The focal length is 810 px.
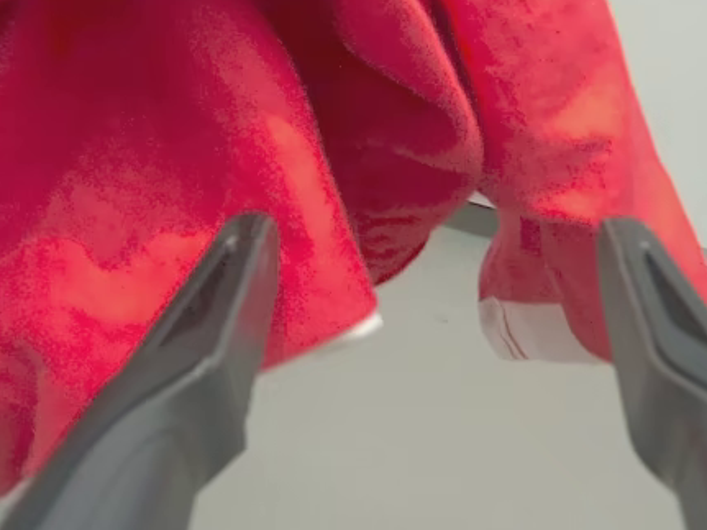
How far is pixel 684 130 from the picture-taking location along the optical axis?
62.3 cm

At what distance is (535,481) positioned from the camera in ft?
2.053

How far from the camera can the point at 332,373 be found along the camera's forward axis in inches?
28.79

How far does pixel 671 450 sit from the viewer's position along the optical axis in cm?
8.4

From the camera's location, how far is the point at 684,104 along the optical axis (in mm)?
610

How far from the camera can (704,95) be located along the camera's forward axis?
1.964ft

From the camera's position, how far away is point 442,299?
2.608 feet
